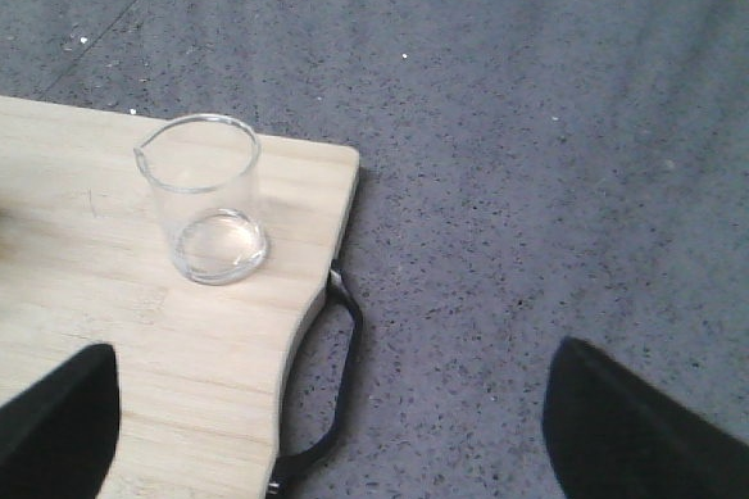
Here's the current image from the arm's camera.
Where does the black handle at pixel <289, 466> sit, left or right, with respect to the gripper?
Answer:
left
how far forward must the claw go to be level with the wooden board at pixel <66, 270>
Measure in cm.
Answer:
15.8 cm
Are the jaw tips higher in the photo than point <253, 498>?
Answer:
yes
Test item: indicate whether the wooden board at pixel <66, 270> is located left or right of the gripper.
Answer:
left
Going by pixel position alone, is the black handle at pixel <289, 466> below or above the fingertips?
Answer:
below
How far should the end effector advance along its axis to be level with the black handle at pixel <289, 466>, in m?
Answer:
0.081 m
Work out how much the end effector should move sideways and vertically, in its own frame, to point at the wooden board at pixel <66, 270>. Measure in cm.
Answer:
left by 12.2 cm and down by 5.1 cm
